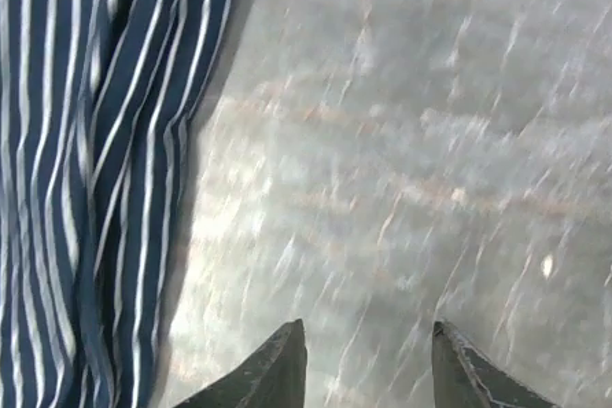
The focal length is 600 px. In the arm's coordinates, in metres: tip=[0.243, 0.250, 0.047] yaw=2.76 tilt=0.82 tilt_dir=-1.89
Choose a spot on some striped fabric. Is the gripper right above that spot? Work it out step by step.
Striped fabric: at (67, 24)
Where the gripper would land: (376, 310)
Gap right in the image ≈ -0.089 m
Gap up in the image ≈ 0.086 m
Image right, in the arm's axes = (cos(yaw), sin(yaw)) = (cos(2.76), sin(2.76)) = (-0.928, 0.372)
Image up, in the arm's axes = (-sin(yaw), cos(yaw)) = (-0.372, -0.928)
Move = gap right × image right + gap up × image up = -0.089 × (-0.928, 0.372) + 0.086 × (-0.372, -0.928) = (0.051, -0.113) m
Target = tip + move = (0.243, 0.250) + (0.051, -0.113) = (0.294, 0.137) m
Length of the move = √(0.051² + (-0.113)²) = 0.124 m
Lined up (within 0.02 m)? 0.124 ≥ 0.02, so no
